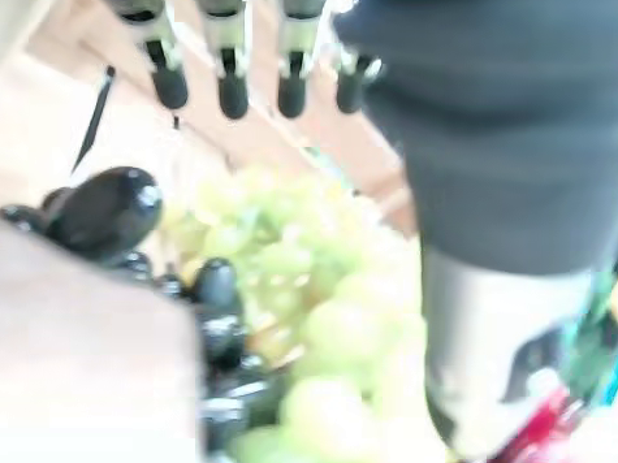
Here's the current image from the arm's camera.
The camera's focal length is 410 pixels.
### Let me know whether the spot at (475, 441) is farther from the camera than 0.05 m. Answer in JSON.
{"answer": true}

### How far away does the spot at (217, 291) sit from the point where this was shot in m? No need to be exact. Answer in JSON.
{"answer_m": 0.11}

### The spot at (475, 441) from the spot at (46, 377), distance in m? No need to be exact. Answer in JSON.
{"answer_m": 0.10}

### Depth to the spot at (207, 419), please. Measure in m. No need to be exact. Answer in JSON.
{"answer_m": 0.09}

### Depth check: which is nearer the camera, the spot at (89, 278) or the spot at (281, 390)? Answer in JSON.
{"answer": "spot at (89, 278)"}

### What's the depth of the spot at (46, 377) in this frame in m? No need to be exact. Answer in JSON.
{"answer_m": 0.06}

### Find the real distance, not the image one, between the spot at (489, 265) and the spot at (207, 419). Measure in m. No need to be exact. Answer in JSON.
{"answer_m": 0.07}

### How far apart, point to point, are the spot at (89, 278) and the spot at (217, 291) in m? No need to be exact. Answer in JSON.
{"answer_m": 0.04}

